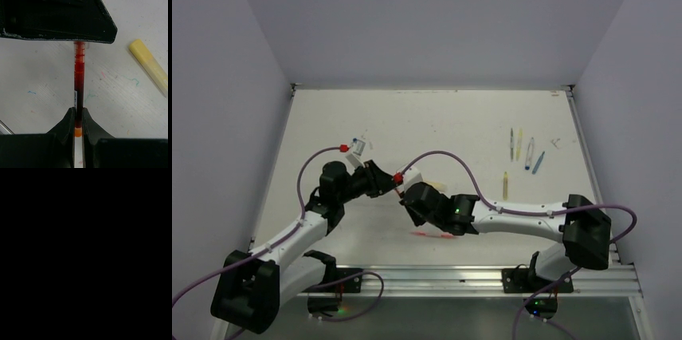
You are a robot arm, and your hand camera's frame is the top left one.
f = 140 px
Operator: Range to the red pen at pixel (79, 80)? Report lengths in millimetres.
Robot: 131 mm
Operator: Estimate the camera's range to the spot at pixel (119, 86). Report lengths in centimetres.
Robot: 25.7 cm
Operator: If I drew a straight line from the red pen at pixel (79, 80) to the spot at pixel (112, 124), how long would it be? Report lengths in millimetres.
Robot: 156 mm
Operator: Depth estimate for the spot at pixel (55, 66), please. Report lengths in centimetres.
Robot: 26.3 cm
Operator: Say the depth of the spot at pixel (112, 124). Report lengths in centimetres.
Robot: 25.3 cm
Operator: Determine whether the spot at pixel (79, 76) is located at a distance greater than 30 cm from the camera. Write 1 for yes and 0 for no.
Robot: 0
